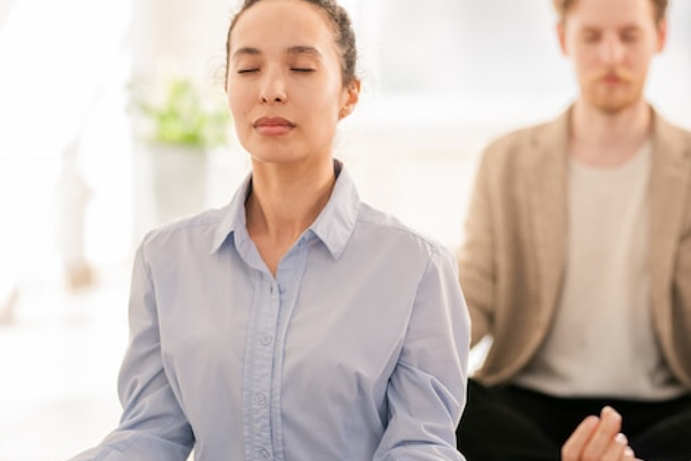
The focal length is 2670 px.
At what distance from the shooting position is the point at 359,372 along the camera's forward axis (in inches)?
139

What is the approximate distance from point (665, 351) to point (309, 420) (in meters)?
2.13

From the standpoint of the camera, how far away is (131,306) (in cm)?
383

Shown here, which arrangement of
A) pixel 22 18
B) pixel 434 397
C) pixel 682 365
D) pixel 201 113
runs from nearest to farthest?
pixel 434 397 < pixel 682 365 < pixel 22 18 < pixel 201 113

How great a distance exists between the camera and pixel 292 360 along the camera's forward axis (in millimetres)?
3547

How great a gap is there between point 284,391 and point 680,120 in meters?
11.2

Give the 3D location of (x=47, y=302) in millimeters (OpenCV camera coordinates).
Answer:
(-1299, 313, 11665)

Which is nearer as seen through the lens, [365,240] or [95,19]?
[365,240]

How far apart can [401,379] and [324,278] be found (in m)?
0.20

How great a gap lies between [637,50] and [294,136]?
2137mm

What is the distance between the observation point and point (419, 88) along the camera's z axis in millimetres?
15320

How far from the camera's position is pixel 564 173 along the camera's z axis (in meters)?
5.81

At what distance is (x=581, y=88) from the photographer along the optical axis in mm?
5823

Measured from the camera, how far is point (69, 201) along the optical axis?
12.3 meters

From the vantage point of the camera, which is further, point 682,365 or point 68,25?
point 68,25

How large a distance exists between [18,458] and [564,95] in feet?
29.2

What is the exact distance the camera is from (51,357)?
30.1ft

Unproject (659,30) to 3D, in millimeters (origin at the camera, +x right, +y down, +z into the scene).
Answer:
(685, -437, 5836)

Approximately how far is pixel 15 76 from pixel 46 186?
2.84 ft

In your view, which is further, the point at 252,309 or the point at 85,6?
the point at 85,6

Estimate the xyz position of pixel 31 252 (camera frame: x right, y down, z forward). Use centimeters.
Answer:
(-136, 10, 1157)

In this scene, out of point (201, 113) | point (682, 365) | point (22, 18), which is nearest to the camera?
point (682, 365)

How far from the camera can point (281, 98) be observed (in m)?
3.59
